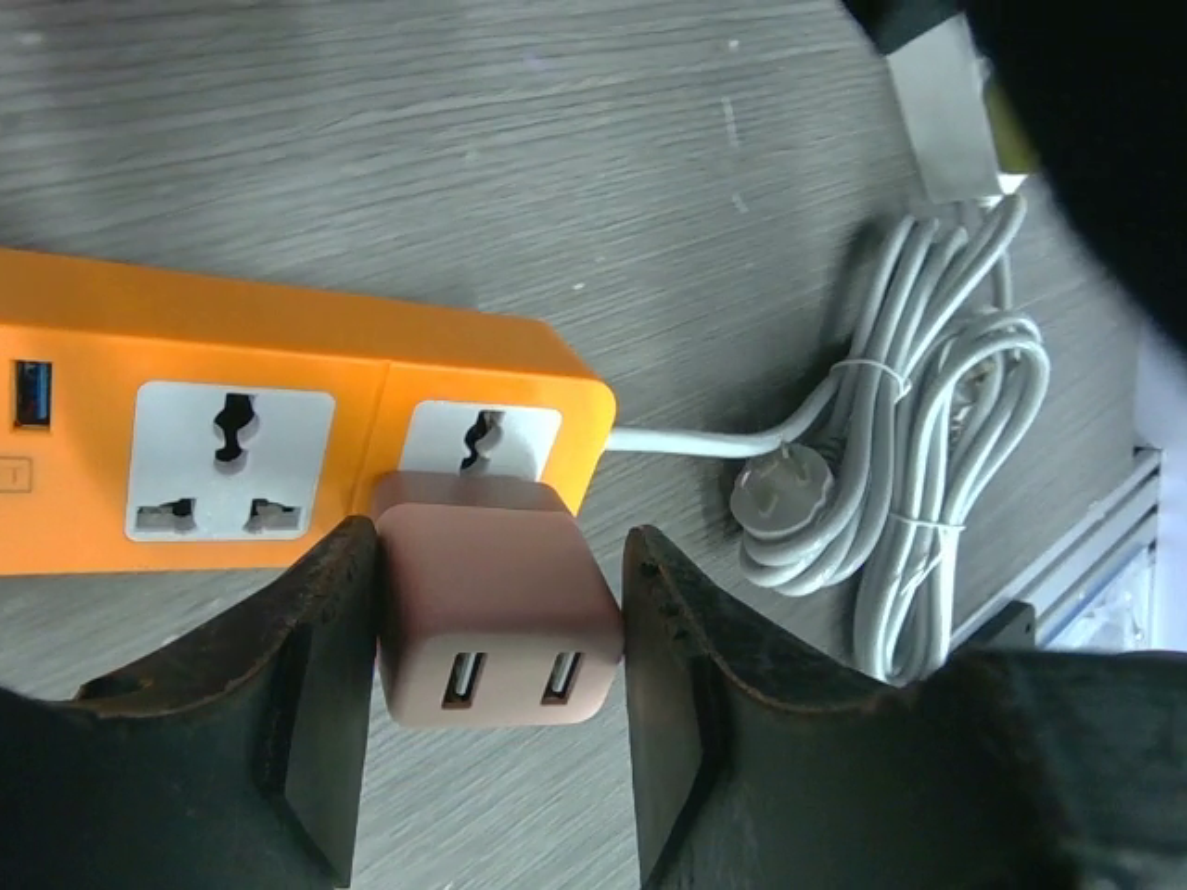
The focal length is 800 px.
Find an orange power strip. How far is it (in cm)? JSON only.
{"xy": [13, 412], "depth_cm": 12.6}
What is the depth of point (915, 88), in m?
0.311
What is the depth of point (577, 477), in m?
0.180
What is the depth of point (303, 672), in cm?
8.5
